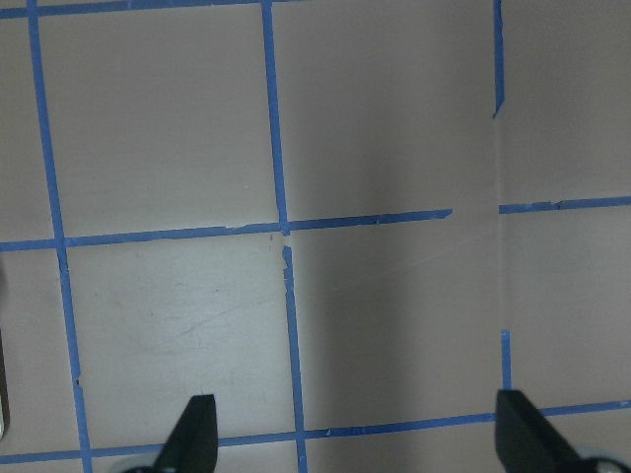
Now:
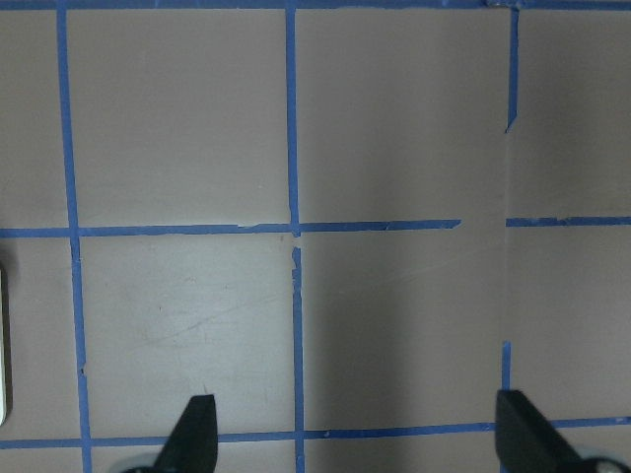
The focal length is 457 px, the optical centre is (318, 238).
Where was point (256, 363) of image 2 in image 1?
[253, 365]
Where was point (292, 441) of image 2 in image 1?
[293, 442]
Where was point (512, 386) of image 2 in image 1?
[512, 378]
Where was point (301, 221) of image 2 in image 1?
[289, 219]
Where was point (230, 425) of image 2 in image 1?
[230, 428]
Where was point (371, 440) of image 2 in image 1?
[373, 437]
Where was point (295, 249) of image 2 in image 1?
[285, 248]
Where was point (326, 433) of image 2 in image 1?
[327, 431]
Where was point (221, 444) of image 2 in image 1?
[221, 448]
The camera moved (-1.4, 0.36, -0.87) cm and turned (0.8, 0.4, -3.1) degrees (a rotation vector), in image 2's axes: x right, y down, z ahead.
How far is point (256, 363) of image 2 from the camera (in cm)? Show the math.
Match in image 1: (253, 365)
Lens distortion: small
Without the rotation = (253, 365) rotated by (-0.8, -0.4, 3.1) degrees = (242, 368)
Parallax in x = 242 - 256 = -14 px
Pixels from centre = 242 - 318 = -76 px
Depth = (focal length * move right - pixels from centre * move ahead) / parallax = (457 * (-1.4) - (-76) * (-0.87)) / (-14) = (-639.8 - 66.12) / (-14) = -705.92 / (-14) = 50.4 cm
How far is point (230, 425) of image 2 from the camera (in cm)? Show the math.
Match in image 1: (230, 428)
Lens distortion: small
Without the rotation = (230, 428) rotated by (-0.8, -0.4, 3.1) degrees = (216, 431)
Parallax in x = 216 - 230 = -14 px
Pixels from centre = 216 - 318 = -102 px
Depth = (focal length * move right - pixels from centre * move ahead) / parallax = (457 * (-1.4) - (-102) * (-0.87)) / (-14) = (-639.8 - 88.74) / (-14) = -728.54 / (-14) = 52.0 cm
